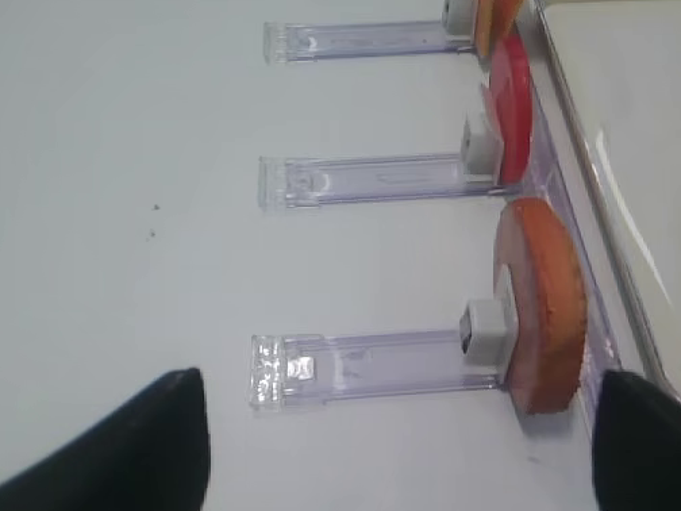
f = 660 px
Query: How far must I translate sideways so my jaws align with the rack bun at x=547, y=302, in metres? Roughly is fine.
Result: Right 0.06 m
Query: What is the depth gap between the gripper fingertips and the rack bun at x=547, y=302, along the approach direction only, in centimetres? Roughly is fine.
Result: 13 cm
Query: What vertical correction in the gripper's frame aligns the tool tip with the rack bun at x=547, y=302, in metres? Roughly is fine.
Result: Down 0.05 m
